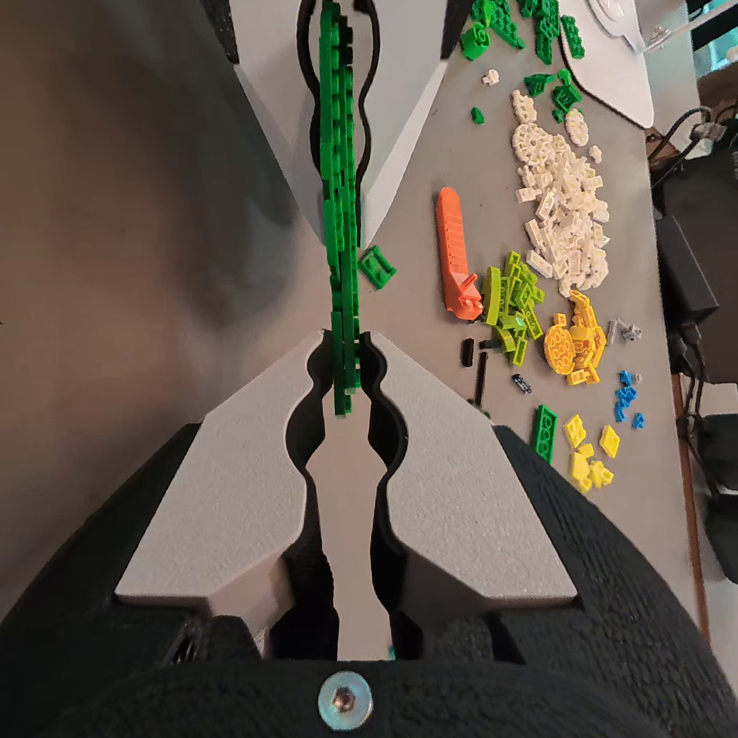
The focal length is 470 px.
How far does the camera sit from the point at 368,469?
0.663 feet

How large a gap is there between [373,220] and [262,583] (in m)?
0.132

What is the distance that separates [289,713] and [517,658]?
29mm

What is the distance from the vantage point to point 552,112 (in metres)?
0.358

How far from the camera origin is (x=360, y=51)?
239 millimetres

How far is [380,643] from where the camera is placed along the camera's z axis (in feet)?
0.630

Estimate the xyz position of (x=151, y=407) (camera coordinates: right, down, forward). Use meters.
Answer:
(-0.073, 0.013, 0.150)

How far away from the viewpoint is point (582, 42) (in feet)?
1.323

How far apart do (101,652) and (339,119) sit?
0.444ft

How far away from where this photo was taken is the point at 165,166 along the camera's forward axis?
0.543 ft

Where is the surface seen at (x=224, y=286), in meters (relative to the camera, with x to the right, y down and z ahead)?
(-0.056, -0.030, 0.173)

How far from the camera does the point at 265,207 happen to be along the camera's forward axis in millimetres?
189

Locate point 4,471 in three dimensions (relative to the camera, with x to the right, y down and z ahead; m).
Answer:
(-0.101, 0.028, 0.123)

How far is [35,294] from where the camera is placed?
134 millimetres

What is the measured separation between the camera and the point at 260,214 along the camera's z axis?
18.8 cm
